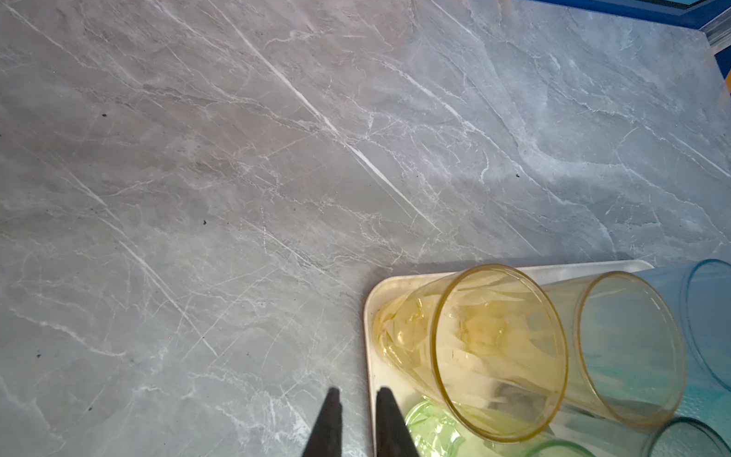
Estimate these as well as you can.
Along the camera's viewing axis, point x=480, y=11 is 43 cm out.
Given point x=633, y=147 and point x=194, y=431, the farther one from the lens is point x=633, y=147.
The distance from the camera to point x=8, y=319 is 22 cm.
distance from point x=88, y=405 to point x=30, y=258 is roughly 11 cm
Along the camera's viewing axis, point x=12, y=335 is 22 cm out.
From the lens, point x=88, y=405 is about 22 cm away.
The depth of point x=30, y=258 is 23 cm.
